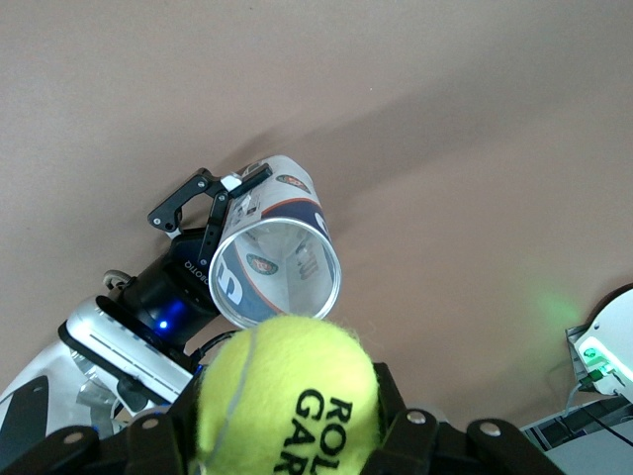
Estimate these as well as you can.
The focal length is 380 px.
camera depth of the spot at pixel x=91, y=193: 387mm
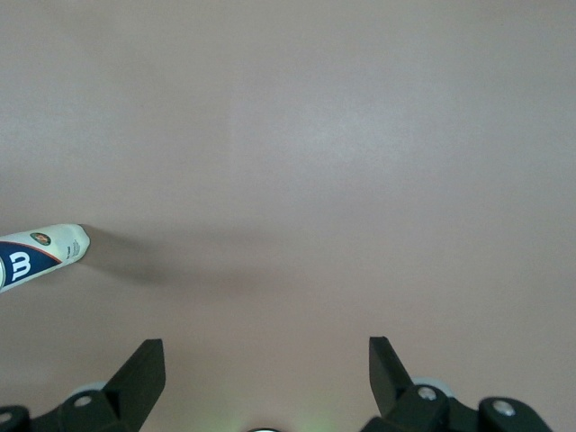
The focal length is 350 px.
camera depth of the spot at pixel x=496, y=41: 608mm
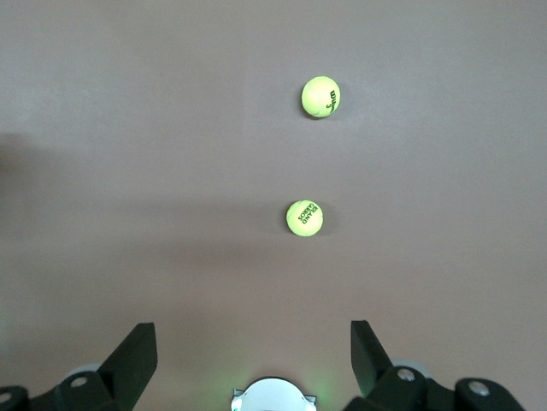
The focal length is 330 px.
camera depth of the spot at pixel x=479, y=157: 621mm
